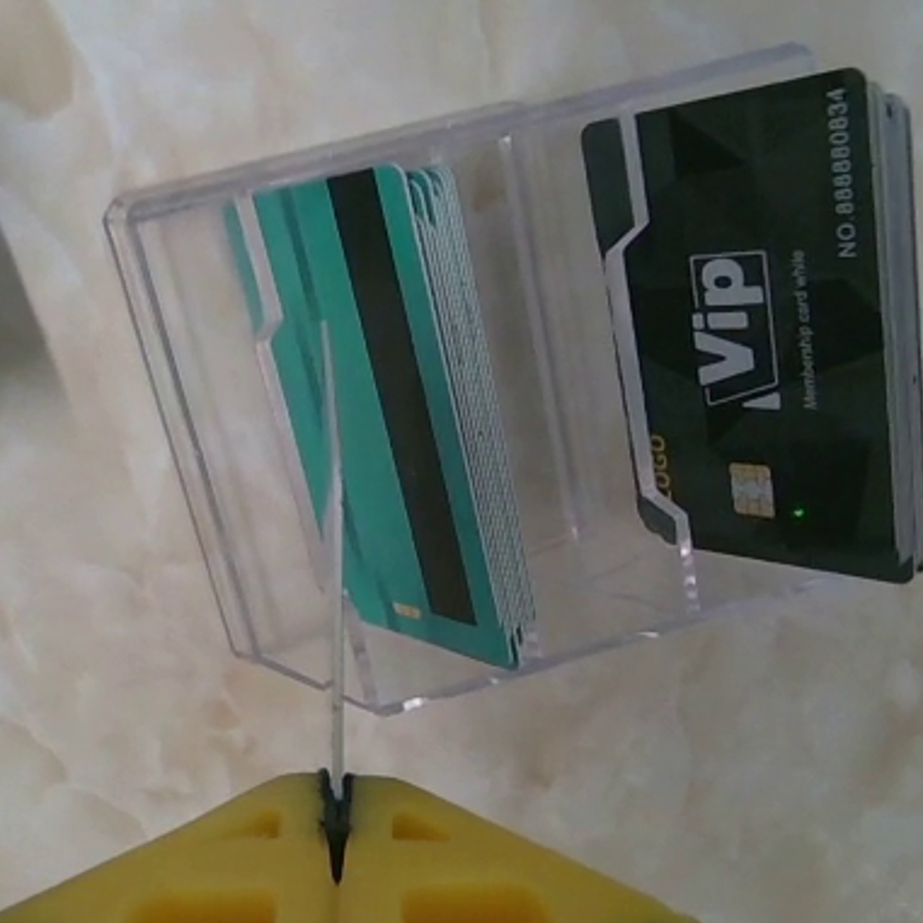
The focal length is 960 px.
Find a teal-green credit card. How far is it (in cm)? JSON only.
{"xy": [369, 243], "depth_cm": 16.1}
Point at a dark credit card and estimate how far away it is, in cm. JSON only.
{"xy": [761, 260], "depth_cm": 16.8}
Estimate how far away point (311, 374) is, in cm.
18.6
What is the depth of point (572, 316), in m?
0.23
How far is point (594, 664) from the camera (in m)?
0.26
